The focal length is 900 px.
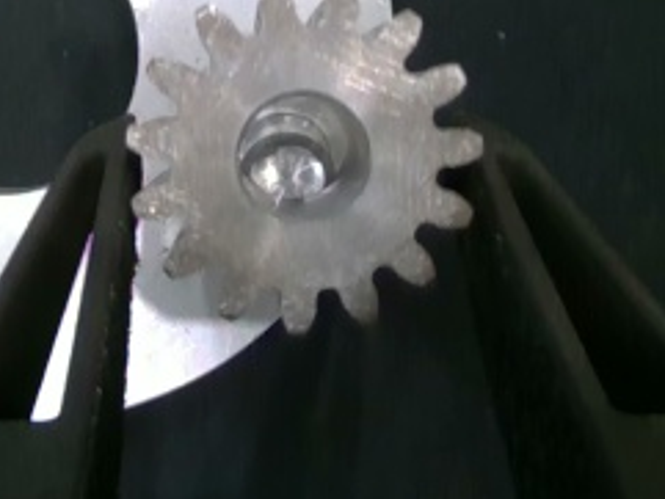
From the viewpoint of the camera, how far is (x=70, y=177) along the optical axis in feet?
0.34

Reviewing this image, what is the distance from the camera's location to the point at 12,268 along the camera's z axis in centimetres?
8.9

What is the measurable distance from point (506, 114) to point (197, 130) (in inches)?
3.04

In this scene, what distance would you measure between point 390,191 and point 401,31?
1.8 centimetres

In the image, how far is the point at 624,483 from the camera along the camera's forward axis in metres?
0.08

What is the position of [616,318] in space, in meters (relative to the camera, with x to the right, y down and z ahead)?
(0.028, 0.007, 0.095)

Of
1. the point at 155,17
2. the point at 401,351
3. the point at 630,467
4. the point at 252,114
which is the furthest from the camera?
the point at 401,351

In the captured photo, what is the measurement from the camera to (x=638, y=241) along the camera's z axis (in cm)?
16.9

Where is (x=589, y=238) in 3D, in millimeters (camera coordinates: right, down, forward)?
(26, -1, 99)

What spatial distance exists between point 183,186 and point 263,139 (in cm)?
1.1

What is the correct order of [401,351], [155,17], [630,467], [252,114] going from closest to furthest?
[630,467] < [252,114] < [155,17] < [401,351]

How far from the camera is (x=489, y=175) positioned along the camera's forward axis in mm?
106

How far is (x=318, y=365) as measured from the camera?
0.17 metres

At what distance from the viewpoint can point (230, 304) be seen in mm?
104

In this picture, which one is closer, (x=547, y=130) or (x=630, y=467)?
(x=630, y=467)

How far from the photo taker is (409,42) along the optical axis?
0.10 m

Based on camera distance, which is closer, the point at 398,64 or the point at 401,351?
the point at 398,64

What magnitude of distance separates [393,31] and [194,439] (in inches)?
3.91

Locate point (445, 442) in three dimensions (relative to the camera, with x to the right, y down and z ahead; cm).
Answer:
(2.0, 3.6, 17.6)

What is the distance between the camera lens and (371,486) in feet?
0.58

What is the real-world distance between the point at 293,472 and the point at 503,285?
88 mm

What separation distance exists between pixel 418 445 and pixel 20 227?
8.5cm

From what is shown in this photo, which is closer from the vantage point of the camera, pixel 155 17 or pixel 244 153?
pixel 244 153
